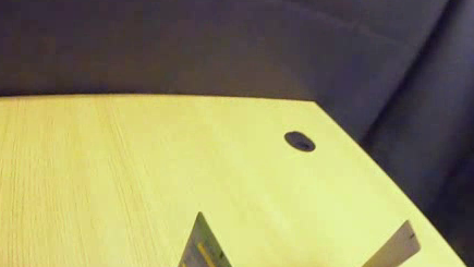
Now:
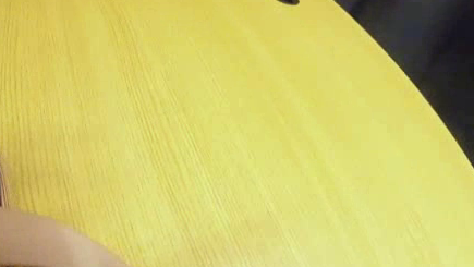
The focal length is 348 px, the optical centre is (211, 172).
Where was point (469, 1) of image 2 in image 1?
out of view
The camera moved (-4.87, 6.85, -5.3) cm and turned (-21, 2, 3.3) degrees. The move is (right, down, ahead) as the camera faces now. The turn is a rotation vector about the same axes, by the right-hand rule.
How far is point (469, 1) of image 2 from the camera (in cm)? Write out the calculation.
In image 1: out of view, so can't triangulate
Estimated depth: about 45.7 cm
